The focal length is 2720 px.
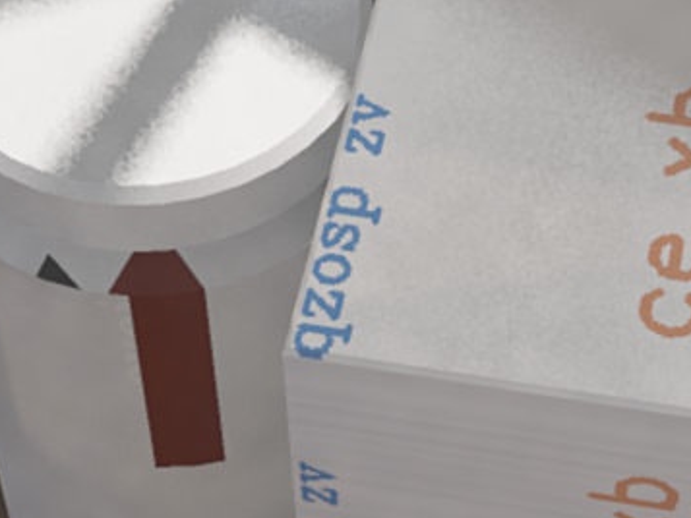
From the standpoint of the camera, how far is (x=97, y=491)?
1.461 feet

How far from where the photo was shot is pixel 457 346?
320 millimetres

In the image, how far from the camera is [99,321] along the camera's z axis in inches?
15.87

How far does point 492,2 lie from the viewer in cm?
35.2

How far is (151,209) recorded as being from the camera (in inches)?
15.14

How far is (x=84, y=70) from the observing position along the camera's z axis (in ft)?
1.299

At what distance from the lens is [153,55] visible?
397mm

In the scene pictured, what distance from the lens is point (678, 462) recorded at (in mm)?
322

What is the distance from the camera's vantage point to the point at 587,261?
12.86 inches
